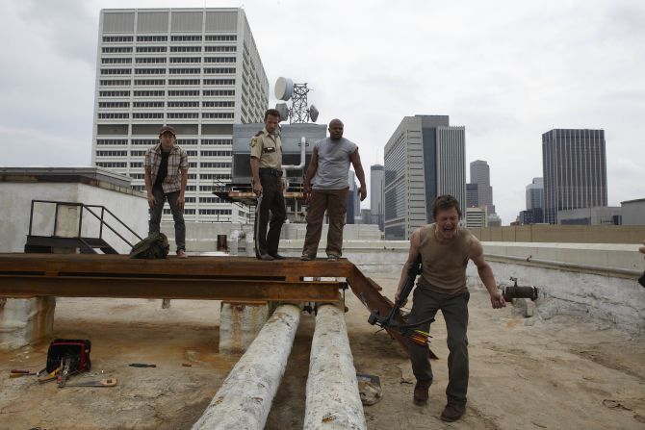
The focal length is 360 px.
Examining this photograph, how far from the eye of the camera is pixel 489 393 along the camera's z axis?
3.36 m

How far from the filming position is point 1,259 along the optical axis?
4.59 metres

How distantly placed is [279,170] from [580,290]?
5.39 m

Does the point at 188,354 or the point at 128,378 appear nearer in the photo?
the point at 128,378

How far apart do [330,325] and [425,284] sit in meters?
0.99

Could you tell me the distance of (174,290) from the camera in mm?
4551

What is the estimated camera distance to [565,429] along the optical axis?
270 cm

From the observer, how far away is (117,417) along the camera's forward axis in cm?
278

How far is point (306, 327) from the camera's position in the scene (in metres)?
5.72

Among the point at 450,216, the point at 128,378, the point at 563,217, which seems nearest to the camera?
the point at 450,216

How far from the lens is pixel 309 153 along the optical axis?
39062mm

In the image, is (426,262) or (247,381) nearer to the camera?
(247,381)

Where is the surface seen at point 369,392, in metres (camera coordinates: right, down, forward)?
(0.41, 1.55, 3.14)

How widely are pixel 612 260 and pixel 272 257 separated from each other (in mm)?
5119

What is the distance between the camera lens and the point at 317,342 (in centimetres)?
300

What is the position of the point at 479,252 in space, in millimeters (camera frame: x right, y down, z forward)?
(1345, 321, 3062)

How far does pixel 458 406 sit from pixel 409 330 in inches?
26.2

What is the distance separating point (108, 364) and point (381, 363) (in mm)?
3053

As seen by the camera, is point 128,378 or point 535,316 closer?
point 128,378

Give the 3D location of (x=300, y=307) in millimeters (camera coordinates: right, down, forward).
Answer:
(-284, 1213, 4707)

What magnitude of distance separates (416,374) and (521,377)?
4.86 ft

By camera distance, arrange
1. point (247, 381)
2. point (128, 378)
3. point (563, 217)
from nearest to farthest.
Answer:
point (247, 381)
point (128, 378)
point (563, 217)

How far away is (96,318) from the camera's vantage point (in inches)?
241
